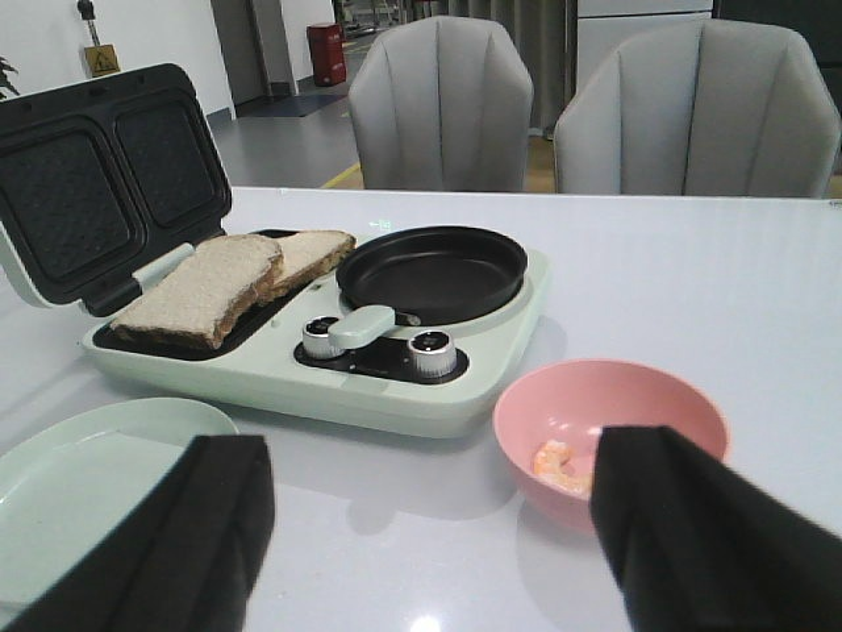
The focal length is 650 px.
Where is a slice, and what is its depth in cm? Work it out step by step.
Pixel: (191, 310)
Edges: (156, 341), (273, 240)
Size in the image = √((273 − 156)² + (341 − 240)²) = 155 px
True size ≈ 13.4 cm
Depth = focal length × true size ÷ size in the image = 650 × 13.4 ÷ 155 = 56.2 cm
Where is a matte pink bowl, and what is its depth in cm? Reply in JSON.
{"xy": [566, 400], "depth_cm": 43.5}
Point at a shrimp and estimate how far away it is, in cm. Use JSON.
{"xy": [554, 454], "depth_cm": 41.8}
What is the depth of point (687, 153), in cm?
126.4
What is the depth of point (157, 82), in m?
0.631
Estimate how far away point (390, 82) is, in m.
1.763
